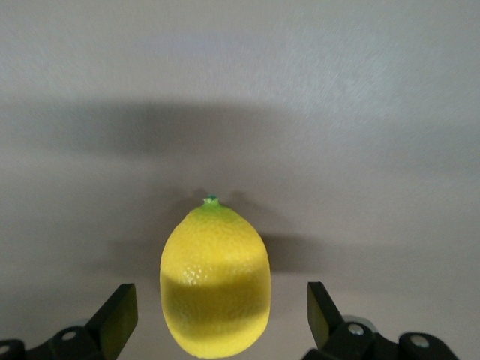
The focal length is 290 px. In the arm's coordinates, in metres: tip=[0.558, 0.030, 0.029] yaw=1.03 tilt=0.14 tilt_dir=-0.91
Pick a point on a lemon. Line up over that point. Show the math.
Lemon: pixel (215, 288)
Where the gripper would land: (222, 286)
Error right in the image ≈ 0.000 m
Error up in the image ≈ 0.016 m
Image right, in the arm's axes = (cos(yaw), sin(yaw)) = (cos(1.03), sin(1.03)) = (0.515, 0.857)
Image up, in the arm's axes = (-sin(yaw), cos(yaw)) = (-0.857, 0.515)
Move = error right × image right + error up × image up = 0.000 × (0.515, 0.857) + 0.016 × (-0.857, 0.515) = (-0.014, 0.008) m
Goal = tip + move = (0.558, 0.030) + (-0.014, 0.008) = (0.544, 0.038) m
Distance to move = √((-0.014)² + 0.008²) = 0.016 m
Lined up to begin with (within 0.02 m)? 0.016 < 0.02, so yes
